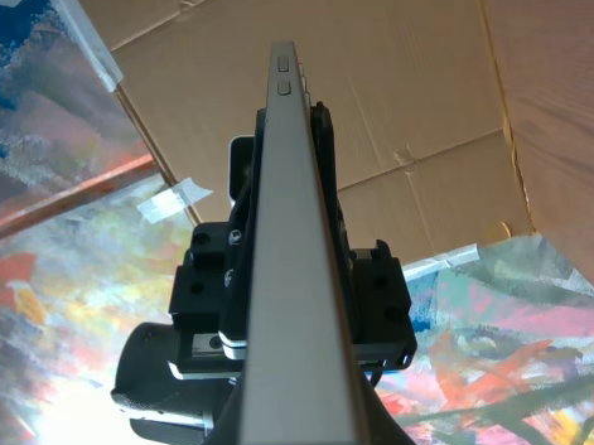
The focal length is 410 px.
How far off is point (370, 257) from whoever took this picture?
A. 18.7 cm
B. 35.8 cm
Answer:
A. 18.7 cm
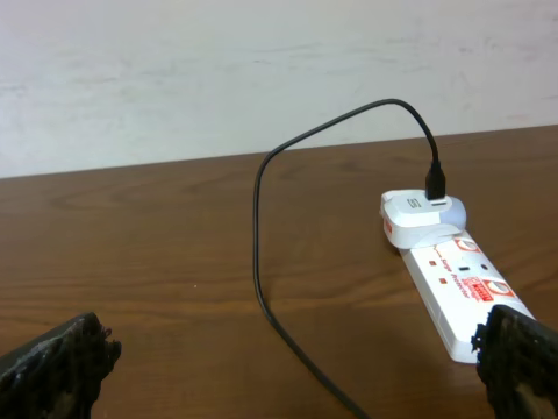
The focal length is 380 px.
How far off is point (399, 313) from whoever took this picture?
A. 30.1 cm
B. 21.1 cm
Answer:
A. 30.1 cm
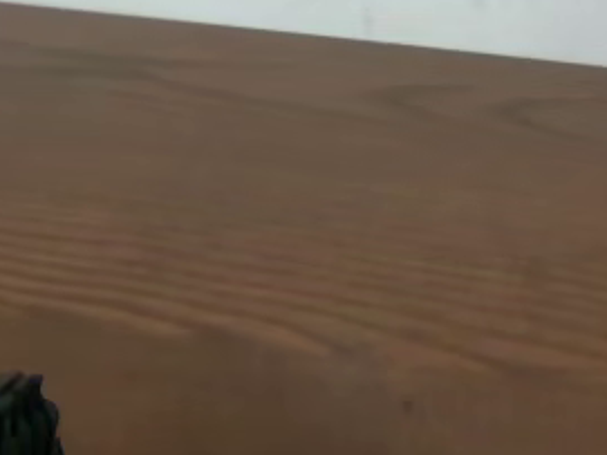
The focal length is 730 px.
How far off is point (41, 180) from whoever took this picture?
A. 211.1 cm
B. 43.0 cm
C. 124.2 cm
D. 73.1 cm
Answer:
B. 43.0 cm
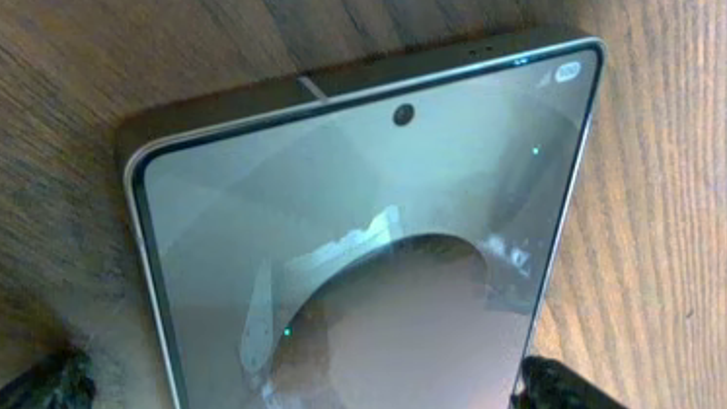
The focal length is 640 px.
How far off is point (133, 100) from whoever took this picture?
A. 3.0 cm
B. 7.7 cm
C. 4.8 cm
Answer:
B. 7.7 cm
